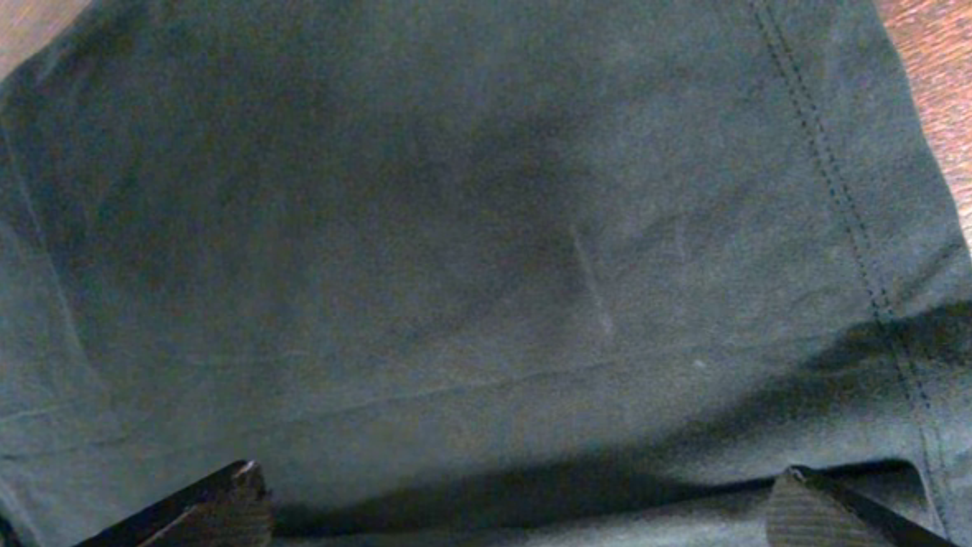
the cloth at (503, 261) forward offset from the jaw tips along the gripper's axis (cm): 10.0
